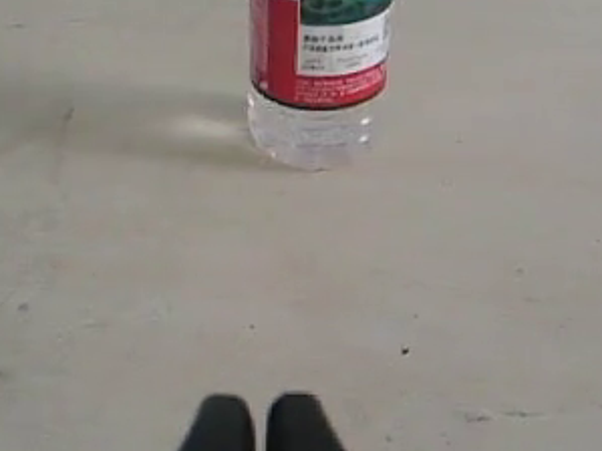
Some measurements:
For point (494, 125) versus point (152, 333), the deeper object is point (494, 125).
The estimated depth of point (512, 242) from the camera is 428 mm.
The photo places point (435, 427) at a depth of 344 mm.
Going straight from point (152, 333) to point (494, 125) covers 220 mm.
Looking through the camera, point (11, 97) is about 519 mm away.
The direct distance between point (526, 236) and point (435, 427) works out to 119 mm.
From where the picture was taken, point (520, 63) is about 559 mm away.
In camera coordinates, point (526, 236) has a depth of 431 mm.
